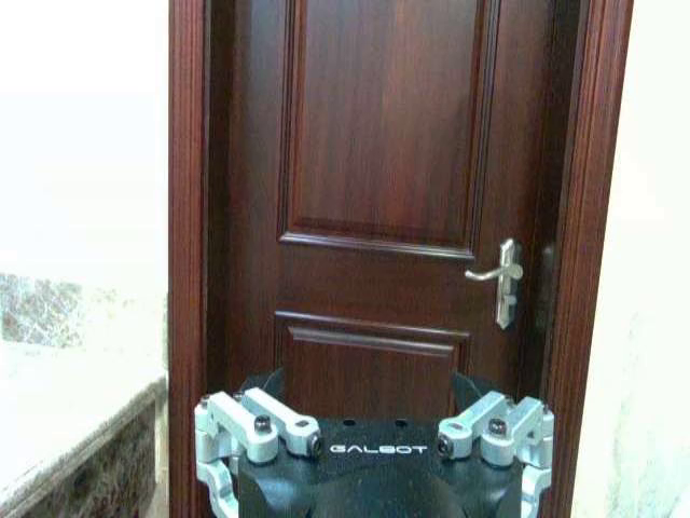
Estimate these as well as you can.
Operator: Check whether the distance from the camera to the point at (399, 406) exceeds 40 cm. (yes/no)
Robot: yes
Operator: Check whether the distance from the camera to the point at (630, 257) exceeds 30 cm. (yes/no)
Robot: yes
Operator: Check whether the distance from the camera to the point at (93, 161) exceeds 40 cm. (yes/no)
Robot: yes
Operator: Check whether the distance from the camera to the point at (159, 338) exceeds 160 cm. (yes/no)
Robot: no
